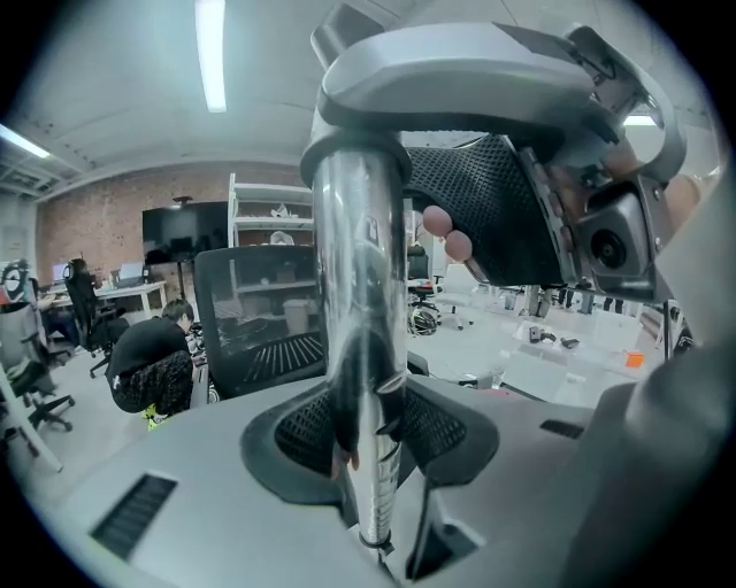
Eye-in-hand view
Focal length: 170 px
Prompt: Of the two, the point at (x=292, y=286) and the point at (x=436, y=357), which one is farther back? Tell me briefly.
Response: Farther: the point at (x=436, y=357)

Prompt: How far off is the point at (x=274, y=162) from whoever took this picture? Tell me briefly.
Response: The camera is 2.5 m from the point at (x=274, y=162).

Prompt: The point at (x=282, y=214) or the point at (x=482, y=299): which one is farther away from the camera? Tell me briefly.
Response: The point at (x=482, y=299) lies farther out.

